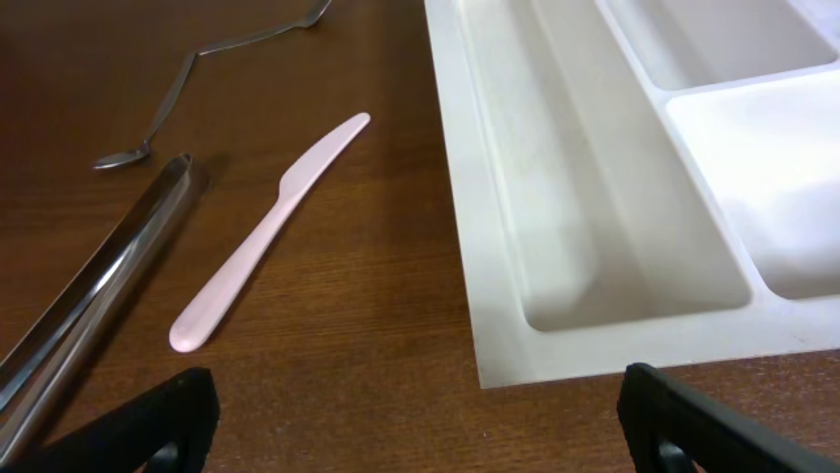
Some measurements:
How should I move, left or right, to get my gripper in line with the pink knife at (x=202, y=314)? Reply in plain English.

Left, I think.

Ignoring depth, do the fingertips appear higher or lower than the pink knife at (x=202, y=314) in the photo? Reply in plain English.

The fingertips are lower in the photo.

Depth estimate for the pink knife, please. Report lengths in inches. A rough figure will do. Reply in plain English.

Maybe 9 inches.

